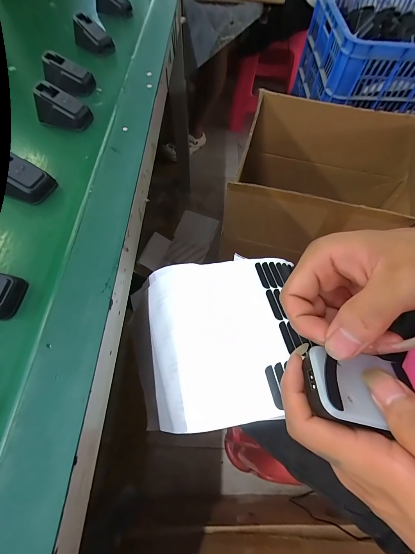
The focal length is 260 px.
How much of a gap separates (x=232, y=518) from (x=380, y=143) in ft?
3.375

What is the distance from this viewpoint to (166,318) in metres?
0.292

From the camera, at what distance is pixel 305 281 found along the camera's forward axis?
6.69 inches

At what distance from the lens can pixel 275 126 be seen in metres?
0.759

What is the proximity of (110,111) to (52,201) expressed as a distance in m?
0.180

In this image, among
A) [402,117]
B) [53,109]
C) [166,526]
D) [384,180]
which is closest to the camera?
[53,109]

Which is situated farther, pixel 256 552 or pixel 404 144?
pixel 404 144

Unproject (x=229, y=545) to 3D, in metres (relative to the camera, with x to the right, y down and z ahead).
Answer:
(0.044, 0.522, 0.503)

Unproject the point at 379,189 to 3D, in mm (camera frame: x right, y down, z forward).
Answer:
(551, -280, 828)

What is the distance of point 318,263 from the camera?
0.168 m

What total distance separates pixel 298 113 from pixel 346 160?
21.0 cm

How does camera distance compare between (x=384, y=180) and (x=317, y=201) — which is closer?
(x=317, y=201)

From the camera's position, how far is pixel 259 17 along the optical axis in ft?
2.189

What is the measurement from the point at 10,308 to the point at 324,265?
27.1 centimetres

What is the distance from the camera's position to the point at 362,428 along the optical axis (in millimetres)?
139

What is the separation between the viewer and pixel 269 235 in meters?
0.647

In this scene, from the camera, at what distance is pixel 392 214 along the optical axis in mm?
501

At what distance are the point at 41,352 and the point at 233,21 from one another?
2.892ft

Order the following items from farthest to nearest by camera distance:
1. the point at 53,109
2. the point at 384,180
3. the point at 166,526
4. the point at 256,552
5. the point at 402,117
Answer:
1. the point at 384,180
2. the point at 402,117
3. the point at 166,526
4. the point at 256,552
5. the point at 53,109

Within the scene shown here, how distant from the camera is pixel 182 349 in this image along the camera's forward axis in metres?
0.273

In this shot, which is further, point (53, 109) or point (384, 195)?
point (384, 195)

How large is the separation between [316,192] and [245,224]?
0.416 metres

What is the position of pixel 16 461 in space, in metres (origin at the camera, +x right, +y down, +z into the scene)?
(-0.137, 0.132, 0.185)
